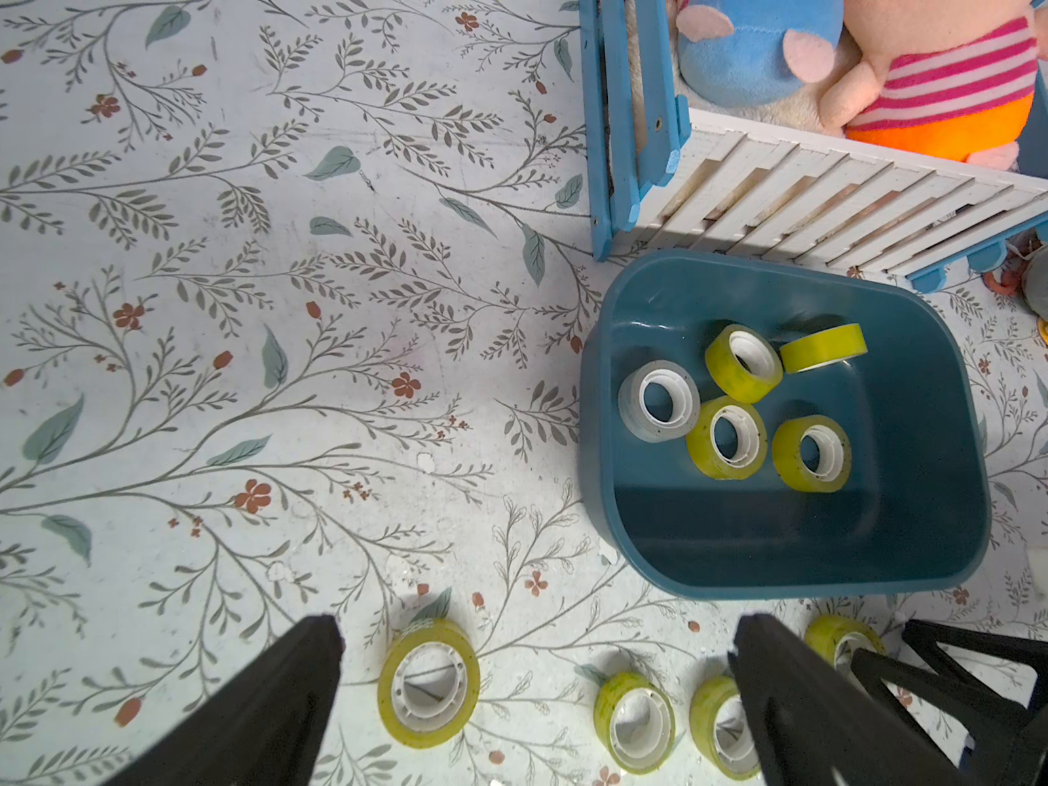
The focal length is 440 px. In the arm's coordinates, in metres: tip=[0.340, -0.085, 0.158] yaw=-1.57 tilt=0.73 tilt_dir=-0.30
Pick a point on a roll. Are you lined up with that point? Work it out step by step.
Roll: at (660, 372)
Where the gripper would land if it went straight down: (477, 552)
Gap right in the picture: about 0.109 m
Gap up in the picture: about 0.099 m
Picture right, in the arm's axes = (cos(yaw), sin(yaw)) = (cos(-1.57), sin(-1.57)) = (0.001, -1.000)
Picture up, in the arm's axes = (-sin(yaw), cos(yaw)) = (1.000, 0.001)
Move = gap right * picture right + gap up * picture up = 0.109 * (0.001, -1.000) + 0.099 * (1.000, 0.001) = (0.099, -0.109) m
New position = tip + move = (0.340, -0.085) + (0.099, -0.109) = (0.439, -0.194) m
Distance to move = sqrt(0.099^2 + (-0.109)^2) = 0.147 m
Lined up (within 0.02 m)? 0.147 >= 0.02, so no
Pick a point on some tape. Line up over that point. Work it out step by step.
Tape: at (429, 678)
Where the gripper would land if it went straight down: (477, 552)
Gap right in the picture: about -0.022 m
Gap up in the picture: about -0.056 m
Picture right, in the arm's axes = (cos(yaw), sin(yaw)) = (cos(-1.57), sin(-1.57)) = (0.001, -1.000)
Picture up, in the arm's axes = (-sin(yaw), cos(yaw)) = (1.000, 0.001)
Move = gap right * picture right + gap up * picture up = -0.022 * (0.001, -1.000) + (-0.056) * (1.000, 0.001) = (-0.056, 0.022) m
New position = tip + move = (0.340, -0.085) + (-0.056, 0.022) = (0.284, -0.063) m
Distance to move = sqrt((-0.056)^2 + 0.022^2) = 0.060 m
Lined up before the move (within 0.02 m)? 0.060 >= 0.02, so no
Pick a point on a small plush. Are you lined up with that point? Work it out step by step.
Small plush: at (756, 47)
Where the gripper would land if it went straight down: (477, 552)
Gap right in the picture: about 0.132 m
Gap up in the picture: about 0.249 m
Picture right, in the arm's axes = (cos(yaw), sin(yaw)) = (cos(-1.57), sin(-1.57)) = (0.001, -1.000)
Picture up, in the arm's axes = (-sin(yaw), cos(yaw)) = (1.000, 0.001)
Move = gap right * picture right + gap up * picture up = 0.132 * (0.001, -1.000) + 0.249 * (1.000, 0.001) = (0.249, -0.132) m
New position = tip + move = (0.340, -0.085) + (0.249, -0.132) = (0.589, -0.217) m
Distance to move = sqrt(0.249^2 + (-0.132)^2) = 0.282 m
Lined up (within 0.02 m)? 0.282 >= 0.02, so no
